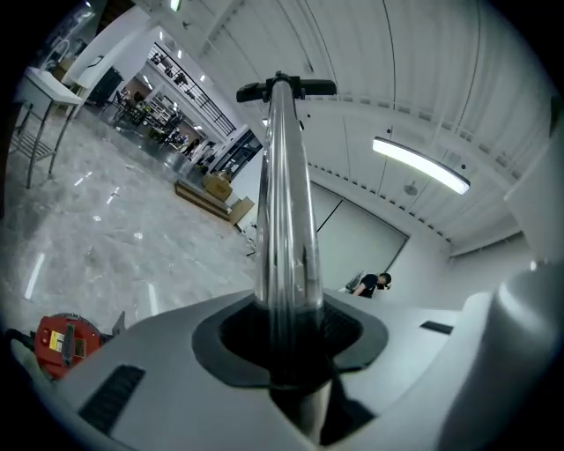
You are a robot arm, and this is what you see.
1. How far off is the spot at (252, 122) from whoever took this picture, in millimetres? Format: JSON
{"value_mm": 3191}
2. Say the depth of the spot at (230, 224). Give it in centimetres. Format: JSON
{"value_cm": 401.6}
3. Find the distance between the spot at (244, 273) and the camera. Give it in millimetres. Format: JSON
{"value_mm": 2170}
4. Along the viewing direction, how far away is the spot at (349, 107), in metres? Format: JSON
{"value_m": 1.345}
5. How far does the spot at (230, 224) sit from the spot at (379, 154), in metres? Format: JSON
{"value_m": 4.096}
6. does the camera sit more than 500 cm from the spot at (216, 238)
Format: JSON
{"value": false}
